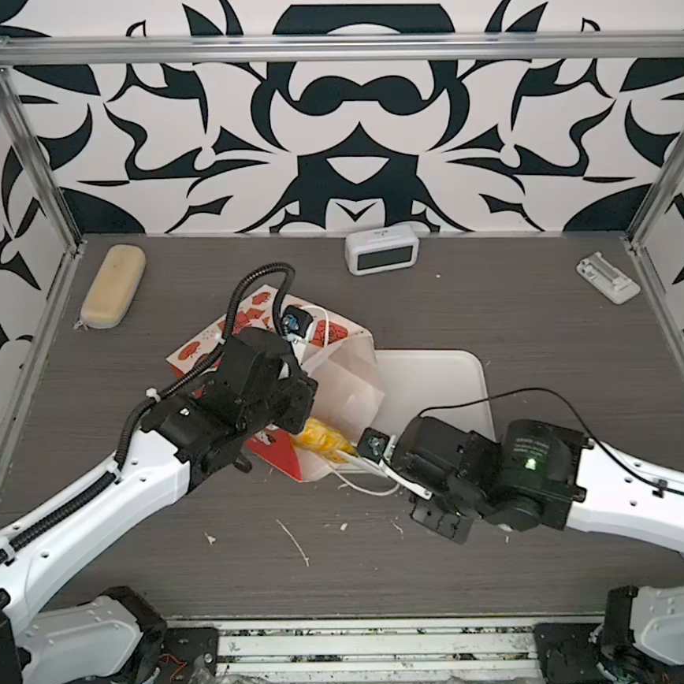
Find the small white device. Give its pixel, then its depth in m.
(600, 271), 1.162 m
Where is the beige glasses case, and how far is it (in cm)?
(110, 292), 110.3 cm
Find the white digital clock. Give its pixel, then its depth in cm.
(377, 250), 111.7 cm
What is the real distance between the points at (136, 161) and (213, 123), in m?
0.18
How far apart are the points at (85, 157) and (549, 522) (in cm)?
100.0
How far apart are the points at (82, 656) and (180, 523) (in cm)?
29.6
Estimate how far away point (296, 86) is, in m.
1.03
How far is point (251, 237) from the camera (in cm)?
126.8
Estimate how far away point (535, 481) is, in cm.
48.2
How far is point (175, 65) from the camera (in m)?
1.00
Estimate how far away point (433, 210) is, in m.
1.24
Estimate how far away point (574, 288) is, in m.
1.16
